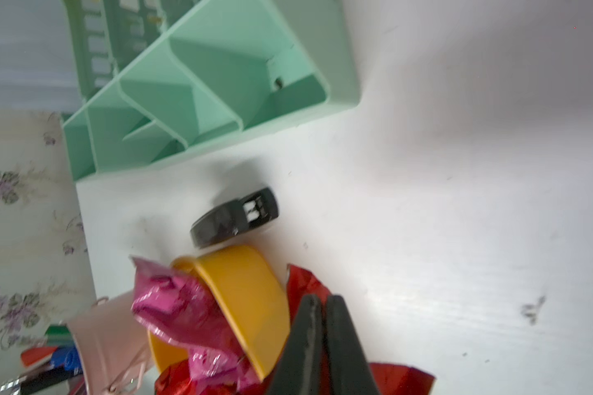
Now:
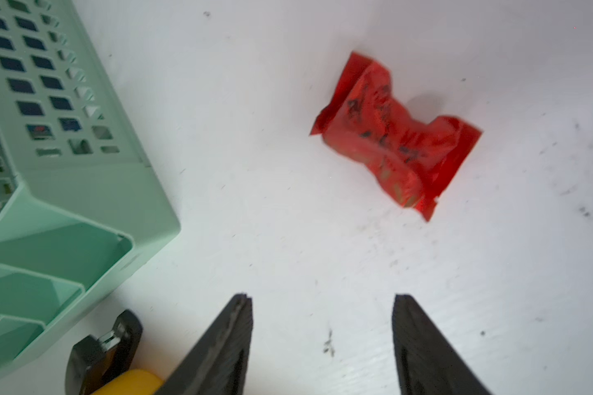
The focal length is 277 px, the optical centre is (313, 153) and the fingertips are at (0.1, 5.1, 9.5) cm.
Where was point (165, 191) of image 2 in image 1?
[353, 50]
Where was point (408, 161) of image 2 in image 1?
out of view
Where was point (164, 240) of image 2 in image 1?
[338, 107]
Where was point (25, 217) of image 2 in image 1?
[224, 14]
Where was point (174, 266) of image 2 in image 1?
[335, 142]
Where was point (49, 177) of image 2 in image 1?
out of view
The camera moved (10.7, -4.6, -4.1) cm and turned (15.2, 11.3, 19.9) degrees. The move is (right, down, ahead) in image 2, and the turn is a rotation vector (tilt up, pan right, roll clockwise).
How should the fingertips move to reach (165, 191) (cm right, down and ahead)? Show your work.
In image 1: (353, 50)
Lens distortion: small
Corrected for the turn = (353, 50) rotated by (-15.2, -11.3, -19.9) degrees = (275, 129)
Shift in x = 275 - 165 = 110 px
Pixels from centre = 275 - 313 = -38 px
Depth = (focal length * move right - pixels from centre * move ahead) / shift = (277 * 10.7 - (-38) * (-4.1)) / 110 = (2963.9 - 155.8) / 110 = 2808.1 / 110 = 25.5 cm
Right of the camera: about -13.7 cm
Down from the camera: about 3.3 cm
From the fingertips = (right, down, depth) - fingertips = (-13.7, 3.3, 25.5) - (0.1, 5.1, 9.5) = (-13.8, -1.8, 16.0) cm
Would closing now pinch that exact spot? no
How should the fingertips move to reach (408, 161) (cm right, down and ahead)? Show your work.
In image 1: out of view, so can't triangulate
Depth by eye: about 13.7 cm
Right of the camera = (x - centre x) * depth / focal length = (408 - 313) * 13.7 / 277 = 4.7 cm
Down from the camera = (y - centre y) * depth / focal length = (161 - 153) * 13.7 / 277 = 0.4 cm
From the fingertips = (right, down, depth) - fingertips = (4.7, 0.4, 13.7) - (0.1, 5.1, 9.5) = (4.6, -4.7, 4.2) cm
Would closing now pinch that exact spot? no
